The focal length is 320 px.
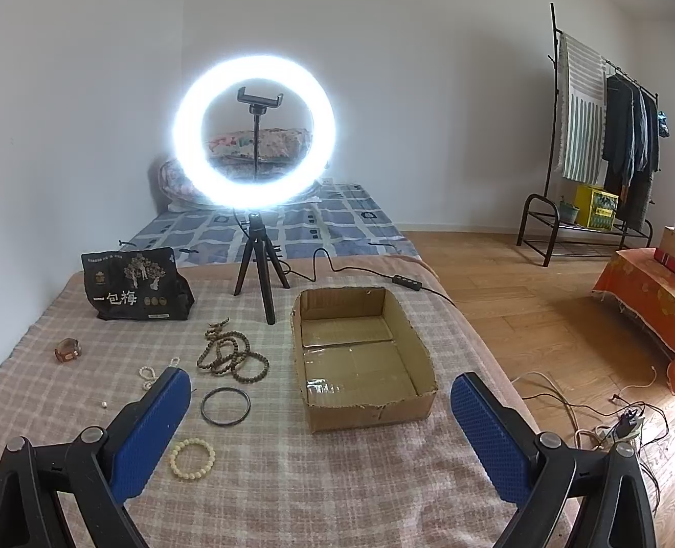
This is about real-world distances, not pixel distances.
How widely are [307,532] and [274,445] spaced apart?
123 mm

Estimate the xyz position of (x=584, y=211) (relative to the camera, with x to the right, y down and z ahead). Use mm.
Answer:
(1666, -420, 1603)

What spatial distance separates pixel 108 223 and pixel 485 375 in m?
1.145

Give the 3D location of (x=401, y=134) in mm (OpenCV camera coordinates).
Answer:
(392, -831, 1726)

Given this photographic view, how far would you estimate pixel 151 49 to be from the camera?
952mm

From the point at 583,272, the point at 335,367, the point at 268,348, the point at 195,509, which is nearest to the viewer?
the point at 195,509

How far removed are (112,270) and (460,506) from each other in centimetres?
69.2

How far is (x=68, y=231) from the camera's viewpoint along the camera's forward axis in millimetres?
634

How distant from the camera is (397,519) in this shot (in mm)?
253

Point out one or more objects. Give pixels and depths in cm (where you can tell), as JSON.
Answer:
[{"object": "empty cardboard box", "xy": [359, 358], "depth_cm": 48.4}, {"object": "clothes rack", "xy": [612, 138]}, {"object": "cream bead bracelet", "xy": [193, 458]}, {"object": "black bangle", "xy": [225, 406]}, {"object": "orange-covered stand", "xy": [658, 302]}, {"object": "tripod", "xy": [257, 143]}]

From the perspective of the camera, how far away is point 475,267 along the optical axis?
61.23 inches

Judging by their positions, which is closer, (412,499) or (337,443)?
(412,499)

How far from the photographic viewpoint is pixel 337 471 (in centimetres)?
31.2

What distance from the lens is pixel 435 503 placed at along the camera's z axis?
0.268 m

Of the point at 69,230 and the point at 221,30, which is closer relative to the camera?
the point at 69,230

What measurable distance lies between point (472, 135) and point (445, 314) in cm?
163.8

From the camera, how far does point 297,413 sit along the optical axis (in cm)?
38.9

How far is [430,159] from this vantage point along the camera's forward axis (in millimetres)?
1810
